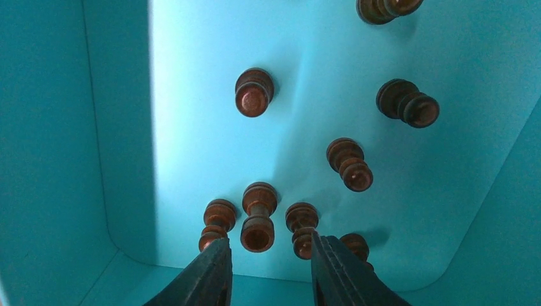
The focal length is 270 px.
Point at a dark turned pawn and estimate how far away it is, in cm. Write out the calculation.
Position in the image: (301, 213)
Edges: (302, 202), (302, 258)
Size in the image = 258 - 202 = 56 px
Real size ≈ 2.7 cm
Depth = focal length * real size / size in the image = 270 * 2.7 / 56 = 13.0 cm
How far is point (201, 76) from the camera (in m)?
0.111
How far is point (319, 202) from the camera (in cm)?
13.4
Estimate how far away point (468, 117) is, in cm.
11.7
